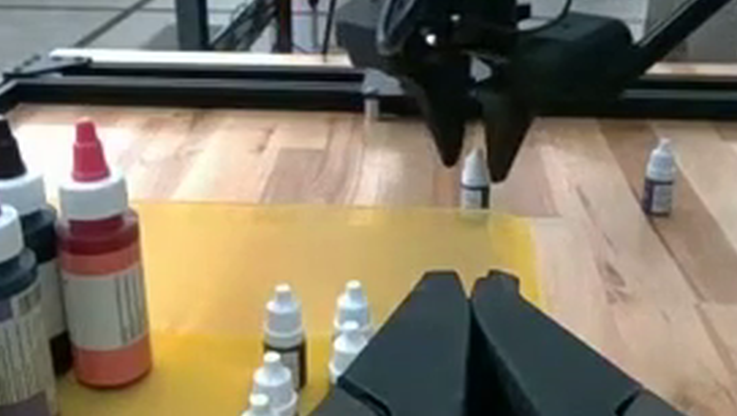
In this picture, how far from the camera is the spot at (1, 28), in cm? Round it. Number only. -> 359
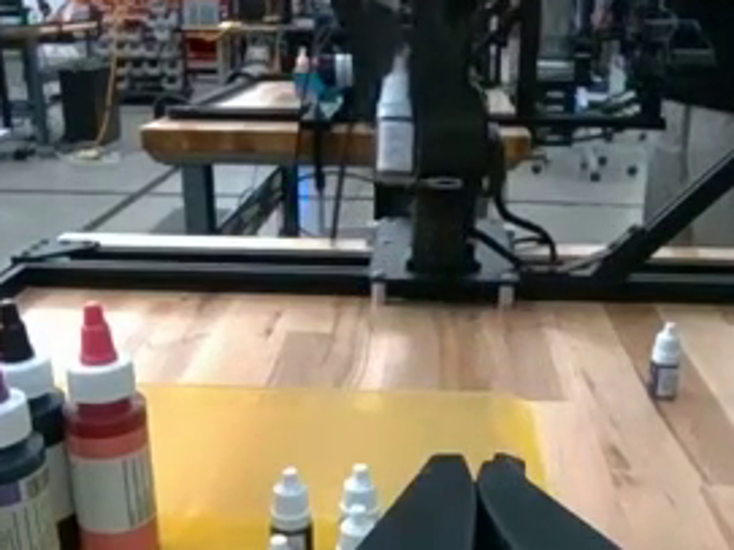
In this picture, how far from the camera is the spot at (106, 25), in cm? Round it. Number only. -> 460
